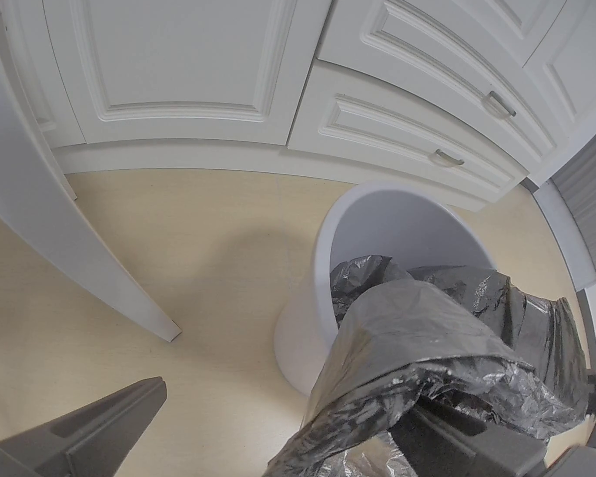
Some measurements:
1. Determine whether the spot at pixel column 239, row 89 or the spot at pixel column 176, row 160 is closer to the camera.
the spot at pixel column 239, row 89
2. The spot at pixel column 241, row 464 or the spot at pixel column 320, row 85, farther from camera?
the spot at pixel column 320, row 85
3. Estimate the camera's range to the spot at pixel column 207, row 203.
around 42.3 centimetres
